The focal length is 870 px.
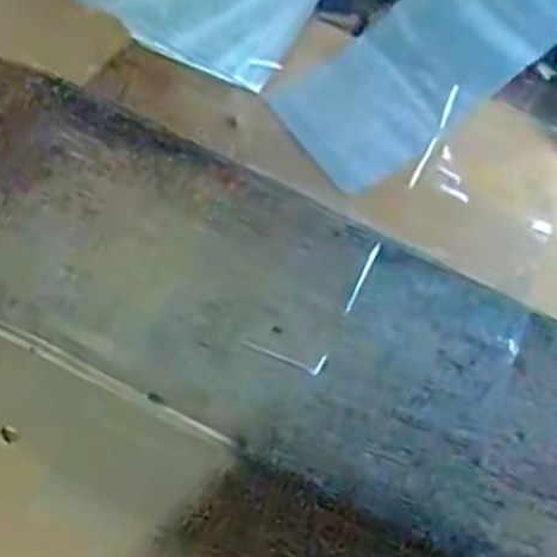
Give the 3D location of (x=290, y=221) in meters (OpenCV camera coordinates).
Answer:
(0.009, -0.038, 0.601)

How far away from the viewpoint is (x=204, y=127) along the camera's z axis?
0.703 meters

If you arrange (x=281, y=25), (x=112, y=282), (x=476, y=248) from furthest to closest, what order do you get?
1. (x=281, y=25)
2. (x=476, y=248)
3. (x=112, y=282)

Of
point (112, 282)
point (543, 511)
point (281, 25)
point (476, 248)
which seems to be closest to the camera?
point (543, 511)

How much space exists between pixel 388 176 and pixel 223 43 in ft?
0.567

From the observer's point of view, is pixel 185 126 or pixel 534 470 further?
pixel 185 126

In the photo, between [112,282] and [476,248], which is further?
[476,248]

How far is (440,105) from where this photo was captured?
68.8cm

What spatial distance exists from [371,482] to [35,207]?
29.1 cm

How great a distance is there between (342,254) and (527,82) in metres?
0.243

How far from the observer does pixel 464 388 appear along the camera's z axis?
546 mm

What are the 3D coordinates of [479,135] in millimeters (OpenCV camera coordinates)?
(157, -111, 687)

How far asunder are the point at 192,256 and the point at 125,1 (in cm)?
24.7

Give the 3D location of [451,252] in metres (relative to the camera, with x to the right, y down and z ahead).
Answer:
(0.131, -0.019, 0.657)

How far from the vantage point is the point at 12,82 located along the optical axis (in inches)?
25.76

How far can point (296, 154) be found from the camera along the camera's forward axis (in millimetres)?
699

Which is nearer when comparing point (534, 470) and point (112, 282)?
point (534, 470)

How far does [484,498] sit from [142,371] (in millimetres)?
227

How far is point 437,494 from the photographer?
20.40 inches

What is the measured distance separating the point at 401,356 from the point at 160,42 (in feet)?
1.076

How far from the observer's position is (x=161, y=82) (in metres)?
0.705

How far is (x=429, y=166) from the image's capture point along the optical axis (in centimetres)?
67.3

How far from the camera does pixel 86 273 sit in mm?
580
